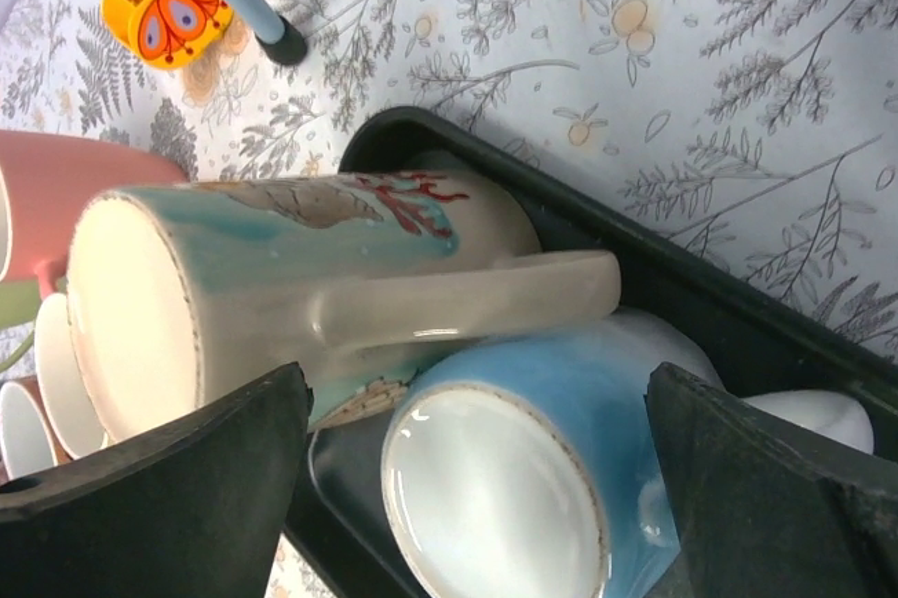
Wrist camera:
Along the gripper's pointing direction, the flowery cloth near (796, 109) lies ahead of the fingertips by 8 centimetres.
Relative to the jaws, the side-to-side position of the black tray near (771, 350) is 9 centimetres right.
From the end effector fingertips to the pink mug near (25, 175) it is 28 centimetres.
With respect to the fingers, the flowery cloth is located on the right.
